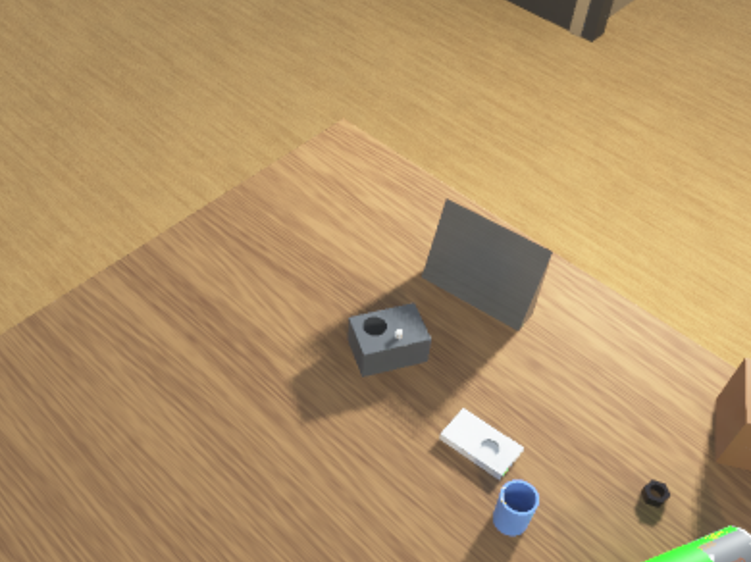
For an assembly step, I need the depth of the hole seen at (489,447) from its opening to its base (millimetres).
4

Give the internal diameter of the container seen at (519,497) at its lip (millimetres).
26

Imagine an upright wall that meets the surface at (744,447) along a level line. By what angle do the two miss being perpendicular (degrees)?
90

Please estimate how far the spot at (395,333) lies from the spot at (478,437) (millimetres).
122

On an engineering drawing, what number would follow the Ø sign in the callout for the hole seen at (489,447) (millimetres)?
18

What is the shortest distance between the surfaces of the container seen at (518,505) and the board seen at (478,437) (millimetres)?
22

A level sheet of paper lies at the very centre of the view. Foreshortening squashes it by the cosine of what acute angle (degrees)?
42

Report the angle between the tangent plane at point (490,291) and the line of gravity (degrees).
17

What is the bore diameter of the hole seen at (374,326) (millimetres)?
23

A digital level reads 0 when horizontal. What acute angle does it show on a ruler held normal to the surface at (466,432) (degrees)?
90

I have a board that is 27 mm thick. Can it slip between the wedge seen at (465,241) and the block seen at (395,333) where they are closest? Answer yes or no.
yes

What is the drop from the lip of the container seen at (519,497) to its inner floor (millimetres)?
38

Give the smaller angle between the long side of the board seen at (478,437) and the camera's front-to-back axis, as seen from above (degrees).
55

